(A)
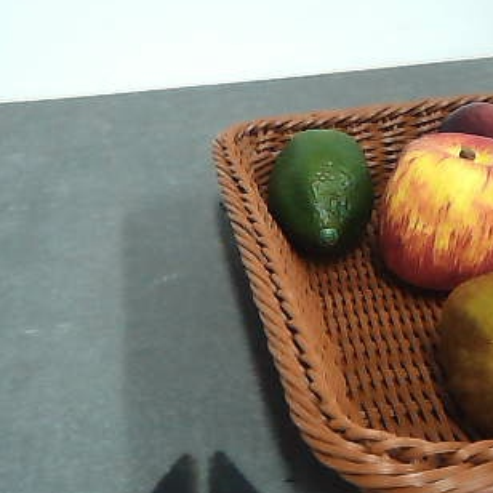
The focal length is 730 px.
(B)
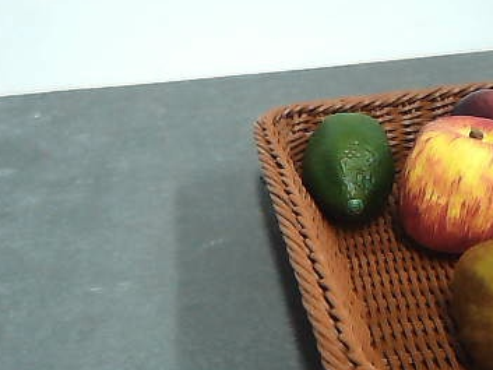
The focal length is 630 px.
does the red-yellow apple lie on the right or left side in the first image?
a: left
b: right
b: right
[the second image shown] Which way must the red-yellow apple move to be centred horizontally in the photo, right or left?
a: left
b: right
a: left
